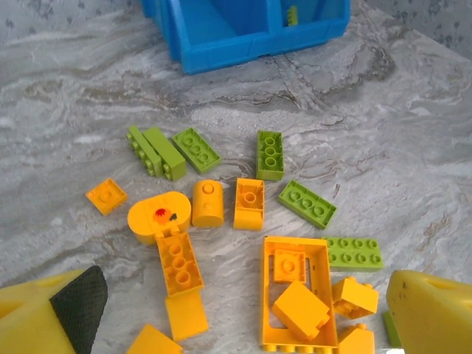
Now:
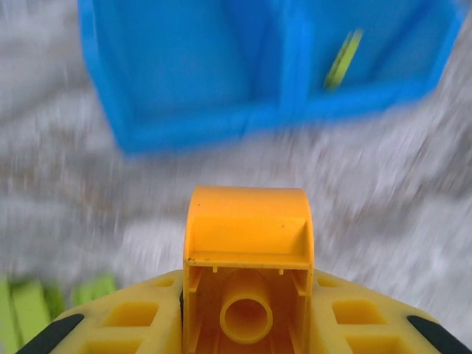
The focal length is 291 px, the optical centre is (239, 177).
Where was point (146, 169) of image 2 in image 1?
[194, 85]
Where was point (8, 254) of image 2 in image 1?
[122, 133]
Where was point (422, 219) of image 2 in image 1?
[366, 92]
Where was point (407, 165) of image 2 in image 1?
[348, 70]
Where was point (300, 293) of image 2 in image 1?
on the gripper
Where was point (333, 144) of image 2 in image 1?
[302, 64]
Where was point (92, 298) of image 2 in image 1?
[185, 139]
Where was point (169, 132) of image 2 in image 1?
[211, 48]
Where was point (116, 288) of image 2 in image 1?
[196, 138]
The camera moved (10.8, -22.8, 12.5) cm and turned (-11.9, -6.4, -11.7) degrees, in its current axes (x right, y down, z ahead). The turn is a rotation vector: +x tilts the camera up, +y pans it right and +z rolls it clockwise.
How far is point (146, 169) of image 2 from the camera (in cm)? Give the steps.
Match in image 1: (194, 85)
Lens distortion: small
With the camera's turn undone = (194, 85) rotated by (11.9, 6.4, 11.7) degrees = (252, 9)
Disparity in y = 9 - 169 = -160 px
Pixels from centre = 9 - 177 = -168 px
Depth = (focal length · move down - pixels from centre · move ahead) / disparity = (291 · (-22.8) - (-168) · 12.5) / (-160) = (-6634.8 - (-2100)) / (-160) = -4534.8 / (-160) = 28.3 cm
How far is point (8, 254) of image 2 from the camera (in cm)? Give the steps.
Match in image 1: (122, 133)
Lens distortion: small
With the camera's turn undone = (122, 133) rotated by (11.9, 6.4, 11.7) degrees = (170, 51)
Disparity in y = 51 - 254 = -203 px
Pixels from centre = 51 - 177 = -126 px
Depth = (focal length · move down - pixels from centre · move ahead) / disparity = (291 · (-22.8) - (-126) · 12.5) / (-203) = (-6634.8 - (-1575)) / (-203) = -5059.8 / (-203) = 24.9 cm
